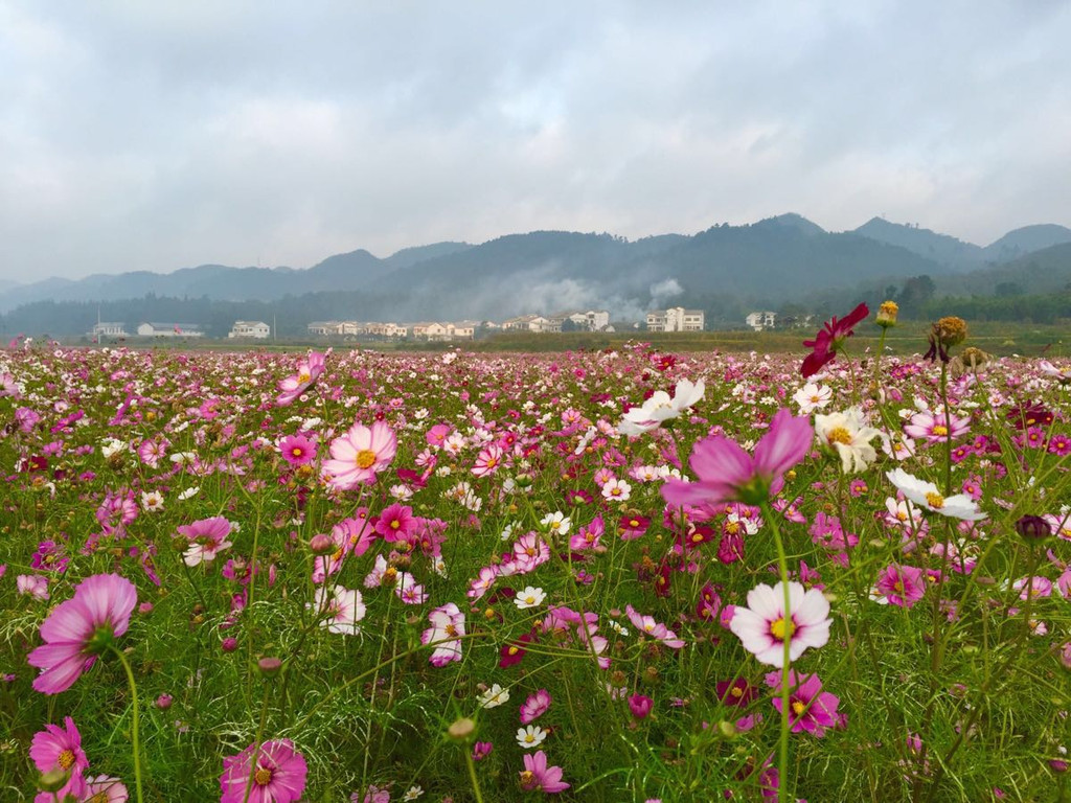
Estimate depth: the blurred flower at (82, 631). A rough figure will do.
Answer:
about 14 inches
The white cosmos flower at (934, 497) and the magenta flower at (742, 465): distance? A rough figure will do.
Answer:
about 4 inches
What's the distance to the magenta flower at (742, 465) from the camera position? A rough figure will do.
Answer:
about 14 inches
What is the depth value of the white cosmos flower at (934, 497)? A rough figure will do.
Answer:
about 15 inches
